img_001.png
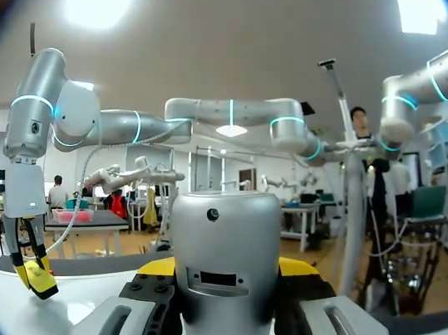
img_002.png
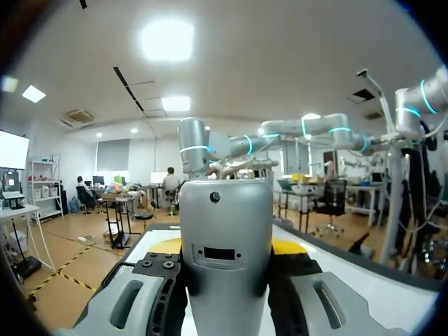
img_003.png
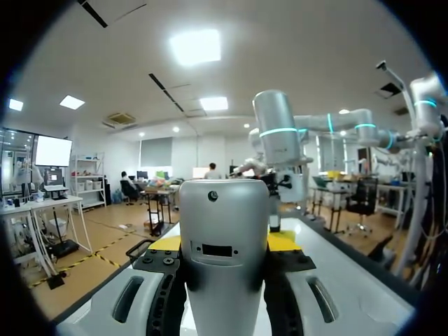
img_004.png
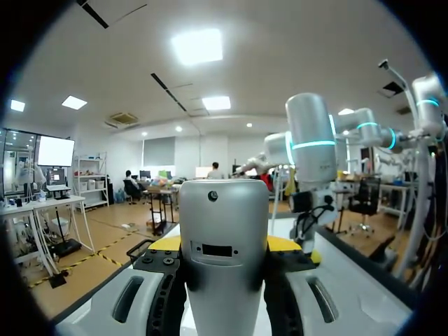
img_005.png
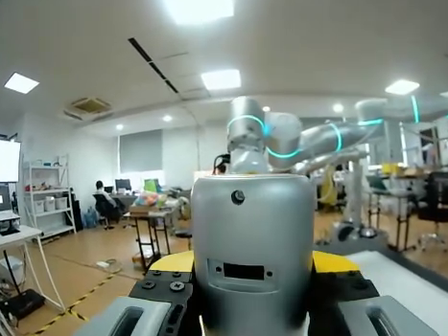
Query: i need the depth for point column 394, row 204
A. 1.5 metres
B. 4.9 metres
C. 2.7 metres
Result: C
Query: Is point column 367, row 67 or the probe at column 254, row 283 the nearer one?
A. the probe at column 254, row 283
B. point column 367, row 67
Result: A
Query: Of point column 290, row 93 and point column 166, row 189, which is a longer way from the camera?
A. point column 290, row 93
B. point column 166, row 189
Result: B
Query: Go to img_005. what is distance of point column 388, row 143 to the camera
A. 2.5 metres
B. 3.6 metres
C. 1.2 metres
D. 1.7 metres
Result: B
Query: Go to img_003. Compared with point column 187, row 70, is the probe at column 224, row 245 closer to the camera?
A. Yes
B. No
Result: A
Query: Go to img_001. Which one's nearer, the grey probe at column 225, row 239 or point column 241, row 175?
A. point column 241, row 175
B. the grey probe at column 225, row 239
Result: B
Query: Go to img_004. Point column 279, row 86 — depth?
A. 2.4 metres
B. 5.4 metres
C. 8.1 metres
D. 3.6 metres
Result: A
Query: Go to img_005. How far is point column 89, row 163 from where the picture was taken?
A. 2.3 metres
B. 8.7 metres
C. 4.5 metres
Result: C
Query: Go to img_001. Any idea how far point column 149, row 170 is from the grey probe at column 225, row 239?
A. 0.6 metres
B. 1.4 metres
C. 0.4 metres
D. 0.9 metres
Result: B
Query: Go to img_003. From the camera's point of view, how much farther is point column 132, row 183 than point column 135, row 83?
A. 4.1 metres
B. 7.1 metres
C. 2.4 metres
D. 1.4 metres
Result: C
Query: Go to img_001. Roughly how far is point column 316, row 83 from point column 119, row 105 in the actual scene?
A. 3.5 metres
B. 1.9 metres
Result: A
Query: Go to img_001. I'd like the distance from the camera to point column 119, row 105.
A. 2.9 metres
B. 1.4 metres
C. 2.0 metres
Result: A
